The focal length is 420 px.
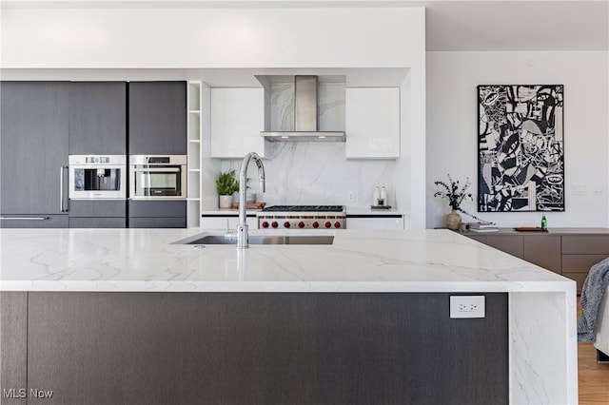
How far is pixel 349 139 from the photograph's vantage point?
13.7ft

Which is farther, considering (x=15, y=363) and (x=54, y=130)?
(x=54, y=130)

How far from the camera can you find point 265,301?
1.25 metres

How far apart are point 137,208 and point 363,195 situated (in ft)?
7.57

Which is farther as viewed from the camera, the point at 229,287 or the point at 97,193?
the point at 97,193

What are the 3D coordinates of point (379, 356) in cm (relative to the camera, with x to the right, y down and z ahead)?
(22, 45, 124)

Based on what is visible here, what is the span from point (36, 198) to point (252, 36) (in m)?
2.52

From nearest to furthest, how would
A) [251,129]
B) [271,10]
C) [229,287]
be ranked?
[229,287] < [271,10] < [251,129]

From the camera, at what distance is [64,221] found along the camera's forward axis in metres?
3.93

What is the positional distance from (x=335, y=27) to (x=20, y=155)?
10.2ft

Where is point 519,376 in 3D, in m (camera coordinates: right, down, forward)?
(0.62, 0.51, 1.21)

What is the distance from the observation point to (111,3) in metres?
3.41

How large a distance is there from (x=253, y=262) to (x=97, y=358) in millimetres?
536

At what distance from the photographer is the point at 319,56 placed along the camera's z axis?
347 centimetres

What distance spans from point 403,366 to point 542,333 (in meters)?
0.40

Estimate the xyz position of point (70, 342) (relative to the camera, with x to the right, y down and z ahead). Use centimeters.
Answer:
(-70, 42, 125)

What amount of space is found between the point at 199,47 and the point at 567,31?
3420 mm

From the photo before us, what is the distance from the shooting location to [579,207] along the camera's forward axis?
455 cm

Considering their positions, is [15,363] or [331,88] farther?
[331,88]

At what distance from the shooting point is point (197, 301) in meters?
1.24

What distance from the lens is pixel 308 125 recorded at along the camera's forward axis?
421 cm

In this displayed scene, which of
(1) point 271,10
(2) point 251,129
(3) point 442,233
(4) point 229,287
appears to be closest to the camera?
(4) point 229,287

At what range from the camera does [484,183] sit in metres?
4.54
